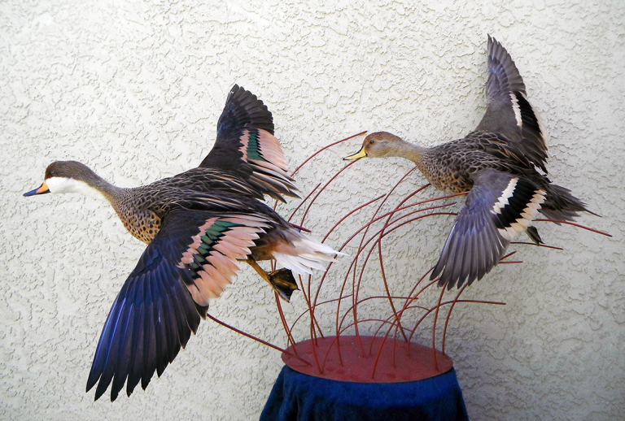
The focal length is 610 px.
Operator: Not the length, the width: how wide is the taxidermy duck at column 193, row 241?
[A] 317 mm
[B] 460 mm
Robot: [B]
Operator: please estimate depth for the taxidermy duck at column 193, row 241
[A] 392 mm
[B] 94 mm
[C] 801 mm
[D] 192 mm
Robot: [C]
